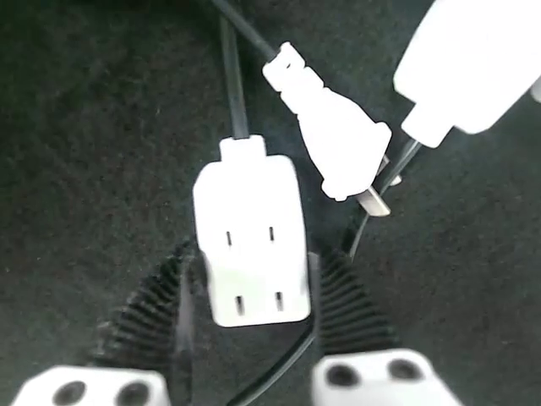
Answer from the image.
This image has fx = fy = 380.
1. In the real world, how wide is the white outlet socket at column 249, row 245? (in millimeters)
About 29 mm, judging by the image.
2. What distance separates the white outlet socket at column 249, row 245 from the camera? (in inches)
The camera is 4.1 in from the white outlet socket at column 249, row 245.
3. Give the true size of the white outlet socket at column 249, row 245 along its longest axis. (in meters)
Maybe 0.054 m.
